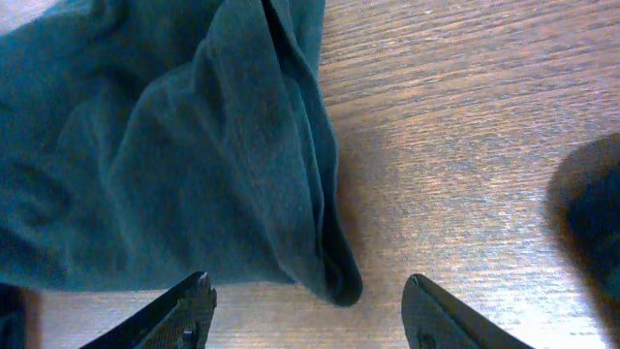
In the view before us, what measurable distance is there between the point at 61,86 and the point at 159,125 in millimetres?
78

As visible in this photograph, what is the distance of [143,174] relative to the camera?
0.443 ft

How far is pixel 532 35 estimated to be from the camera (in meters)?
0.129

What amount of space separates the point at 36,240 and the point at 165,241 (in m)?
0.081

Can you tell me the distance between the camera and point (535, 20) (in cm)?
13.0

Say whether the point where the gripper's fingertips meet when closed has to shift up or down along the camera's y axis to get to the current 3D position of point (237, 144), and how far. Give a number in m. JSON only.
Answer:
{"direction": "up", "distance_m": 0.045}

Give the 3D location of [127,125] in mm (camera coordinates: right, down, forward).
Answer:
(-81, -22, 141)

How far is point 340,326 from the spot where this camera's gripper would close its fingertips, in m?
0.046

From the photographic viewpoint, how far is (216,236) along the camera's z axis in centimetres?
12.6

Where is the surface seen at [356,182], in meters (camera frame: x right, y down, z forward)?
(0.021, 0.004, 0.138)

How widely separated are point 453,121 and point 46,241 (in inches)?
7.87

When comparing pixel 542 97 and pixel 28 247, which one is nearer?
pixel 542 97

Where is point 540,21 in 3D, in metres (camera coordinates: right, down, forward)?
(0.097, -0.063, 0.129)

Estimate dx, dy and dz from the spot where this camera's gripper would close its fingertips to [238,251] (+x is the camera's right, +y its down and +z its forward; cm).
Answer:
(-2.7, -0.4, 2.9)

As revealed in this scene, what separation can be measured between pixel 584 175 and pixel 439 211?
0.052 metres

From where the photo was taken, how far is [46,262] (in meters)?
0.152

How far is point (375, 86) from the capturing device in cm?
14.4

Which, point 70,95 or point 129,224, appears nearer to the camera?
point 129,224

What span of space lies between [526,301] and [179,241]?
0.441 ft

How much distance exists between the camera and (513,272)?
116mm

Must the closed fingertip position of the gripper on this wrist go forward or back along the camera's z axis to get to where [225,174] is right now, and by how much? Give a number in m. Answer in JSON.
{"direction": "forward", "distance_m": 0.029}

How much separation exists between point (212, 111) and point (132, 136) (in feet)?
0.145

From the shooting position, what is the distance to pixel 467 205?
12.4 cm

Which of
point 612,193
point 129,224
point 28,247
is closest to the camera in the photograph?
point 612,193

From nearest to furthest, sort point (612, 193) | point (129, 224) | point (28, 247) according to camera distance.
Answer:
point (612, 193) < point (129, 224) < point (28, 247)

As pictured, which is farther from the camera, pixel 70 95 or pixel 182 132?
pixel 70 95

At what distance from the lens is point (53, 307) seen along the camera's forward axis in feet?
0.560
